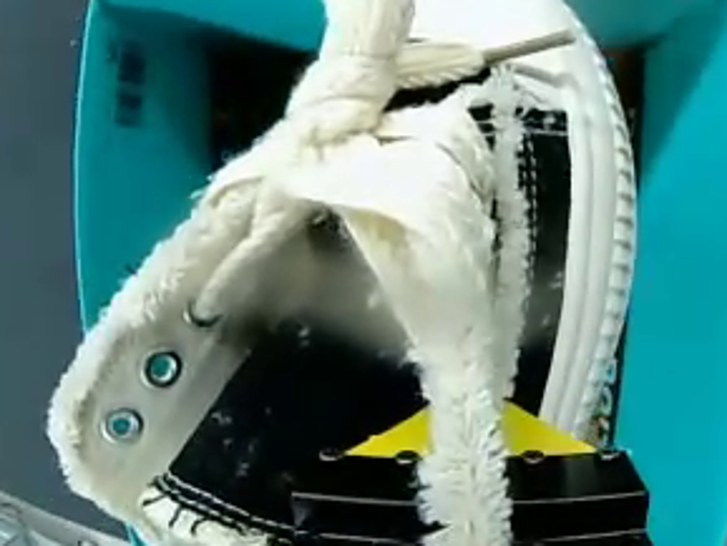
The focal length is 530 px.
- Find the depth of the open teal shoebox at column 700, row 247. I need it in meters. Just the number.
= 0.21
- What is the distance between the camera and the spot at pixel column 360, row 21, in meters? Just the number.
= 0.11
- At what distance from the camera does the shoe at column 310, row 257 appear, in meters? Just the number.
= 0.12
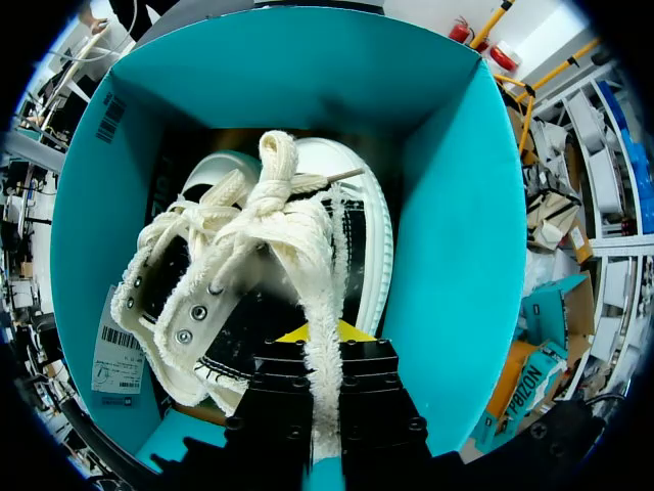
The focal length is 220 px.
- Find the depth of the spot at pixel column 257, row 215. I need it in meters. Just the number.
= 0.10
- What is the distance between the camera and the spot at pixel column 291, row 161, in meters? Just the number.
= 0.11
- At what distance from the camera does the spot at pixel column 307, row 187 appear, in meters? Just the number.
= 0.12
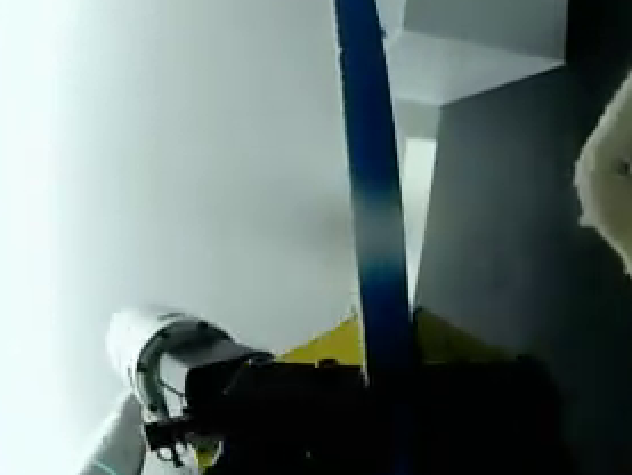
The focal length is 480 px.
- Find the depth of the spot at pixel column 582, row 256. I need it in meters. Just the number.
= 0.30
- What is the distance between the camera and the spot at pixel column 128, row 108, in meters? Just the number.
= 1.55
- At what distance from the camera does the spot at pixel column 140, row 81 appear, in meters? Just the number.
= 1.53
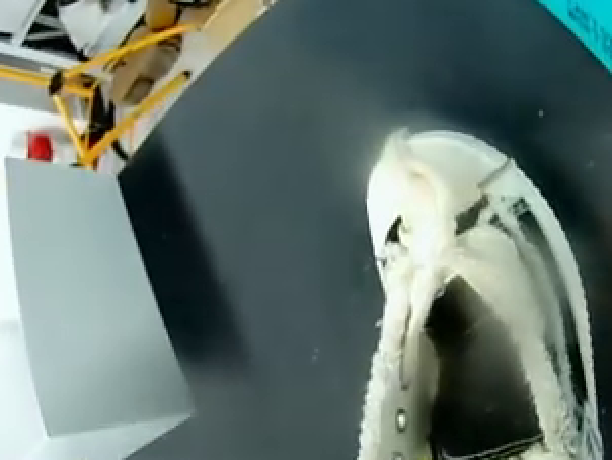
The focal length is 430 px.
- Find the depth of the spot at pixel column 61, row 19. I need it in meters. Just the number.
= 1.85
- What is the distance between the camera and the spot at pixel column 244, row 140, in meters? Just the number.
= 0.35
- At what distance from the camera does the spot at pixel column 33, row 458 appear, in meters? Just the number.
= 0.25
